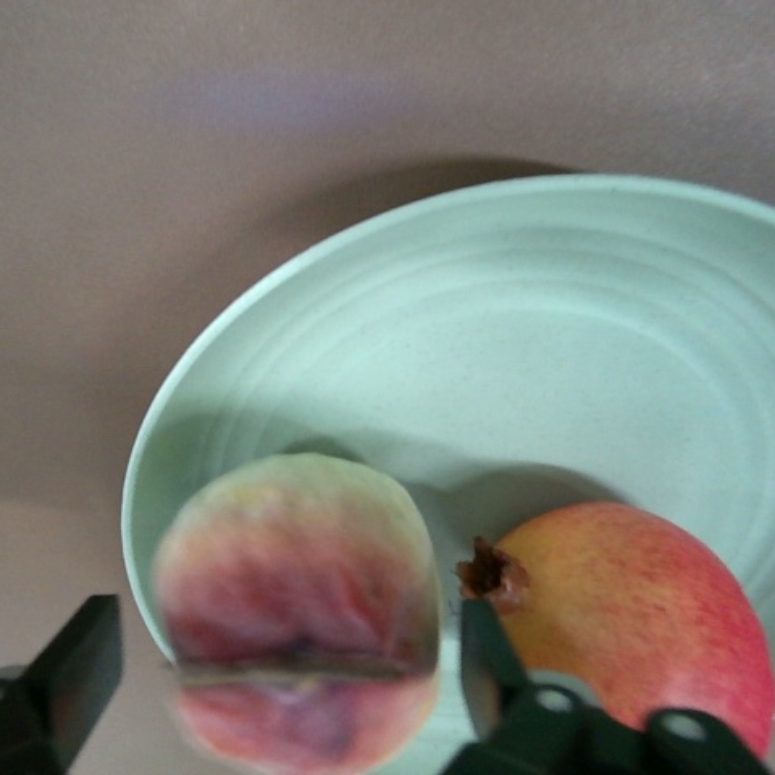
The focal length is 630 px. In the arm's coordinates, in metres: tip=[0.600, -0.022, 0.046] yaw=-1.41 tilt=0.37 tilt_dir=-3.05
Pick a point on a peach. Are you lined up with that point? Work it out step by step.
Peach: pixel (297, 606)
Where the gripper would land: (295, 617)
Offset right in the picture: about 0.003 m
Offset up in the picture: about 0.020 m
Picture right, in the arm's axes = (cos(yaw), sin(yaw)) = (cos(-1.41), sin(-1.41)) = (0.160, -0.987)
Picture up, in the arm's axes = (-sin(yaw), cos(yaw)) = (0.987, 0.160)
Move = offset right * picture right + offset up * picture up = 0.003 * (0.160, -0.987) + 0.020 * (0.987, 0.160) = (0.020, 0.000) m
Target = tip + move = (0.600, -0.022) + (0.020, 0.000) = (0.620, -0.022) m
Distance to move = sqrt(0.020^2 + 0.000^2) = 0.02000 m
Lined up (within 0.02 m)? 0.02000 >= 0.02, so no
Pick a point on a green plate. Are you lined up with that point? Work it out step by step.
Green plate: pixel (591, 323)
Where the gripper would land: (295, 617)
Offset right in the picture: about 0.080 m
Offset up in the picture: about 0.067 m
Picture right, in the arm's axes = (cos(yaw), sin(yaw)) = (cos(-1.41), sin(-1.41)) = (0.160, -0.987)
Picture up, in the arm's axes = (-sin(yaw), cos(yaw)) = (0.987, 0.160)
Move = offset right * picture right + offset up * picture up = 0.080 * (0.160, -0.987) + 0.067 * (0.987, 0.160) = (0.079, -0.068) m
Target = tip + move = (0.600, -0.022) + (0.079, -0.068) = (0.679, -0.090) m
Distance to move = sqrt(0.079^2 + (-0.068)^2) = 0.104 m
Lined up (within 0.02 m)? 0.104 >= 0.02, so no
